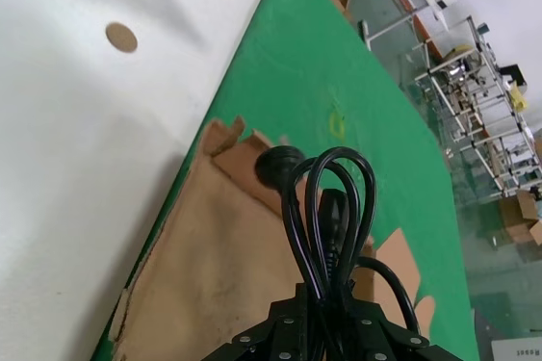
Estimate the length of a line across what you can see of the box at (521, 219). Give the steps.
Real span ~ 60.7 cm
Endpoints: (512, 196), (530, 241)
Span in the image = sqrt((530 - 512)**2 + (241 - 196)**2) = 48 px
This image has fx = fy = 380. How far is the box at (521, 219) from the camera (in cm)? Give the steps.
Distance from the camera = focal length * real span / span in the image = 380 * 60.7 / 48 = 480.5 cm
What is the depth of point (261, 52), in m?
0.438
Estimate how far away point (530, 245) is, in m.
5.259
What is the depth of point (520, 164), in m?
4.900
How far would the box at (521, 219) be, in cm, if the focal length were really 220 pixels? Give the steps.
Distance from the camera = focal length * real span / span in the image = 220 * 60.7 / 48 = 278.2 cm
